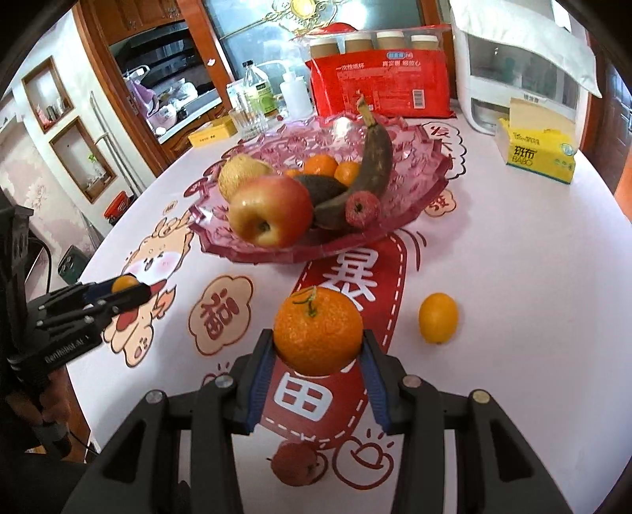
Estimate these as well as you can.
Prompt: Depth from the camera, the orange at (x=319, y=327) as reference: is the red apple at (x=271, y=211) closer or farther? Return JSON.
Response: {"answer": "farther"}

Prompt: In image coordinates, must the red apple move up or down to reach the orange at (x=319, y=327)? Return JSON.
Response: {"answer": "down"}

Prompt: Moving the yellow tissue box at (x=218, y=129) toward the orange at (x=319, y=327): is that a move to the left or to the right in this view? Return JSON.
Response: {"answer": "right"}

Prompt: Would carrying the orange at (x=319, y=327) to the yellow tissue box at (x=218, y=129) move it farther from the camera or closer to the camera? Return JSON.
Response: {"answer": "farther"}

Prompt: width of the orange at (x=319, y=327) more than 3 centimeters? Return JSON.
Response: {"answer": true}

